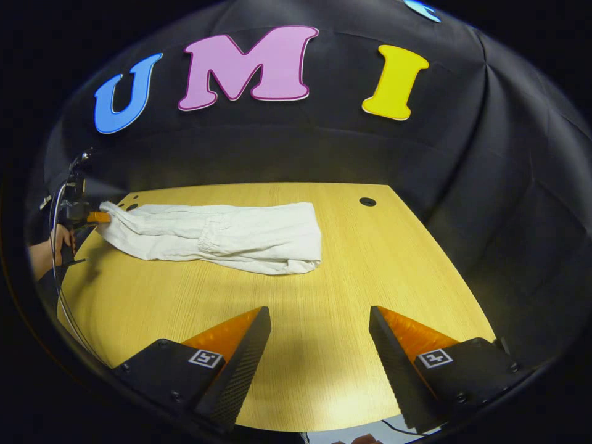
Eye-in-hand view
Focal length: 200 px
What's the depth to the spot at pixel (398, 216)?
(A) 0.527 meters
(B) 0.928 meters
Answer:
A
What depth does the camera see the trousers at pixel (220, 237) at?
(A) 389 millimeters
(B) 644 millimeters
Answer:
A
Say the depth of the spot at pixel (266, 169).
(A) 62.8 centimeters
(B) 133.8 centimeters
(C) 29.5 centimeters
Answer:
A
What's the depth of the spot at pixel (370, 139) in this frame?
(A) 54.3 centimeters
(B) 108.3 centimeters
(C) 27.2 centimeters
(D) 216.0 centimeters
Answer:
A
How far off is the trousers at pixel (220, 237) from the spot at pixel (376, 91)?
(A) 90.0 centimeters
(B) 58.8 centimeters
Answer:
B
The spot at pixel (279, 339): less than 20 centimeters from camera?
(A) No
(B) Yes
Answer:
A
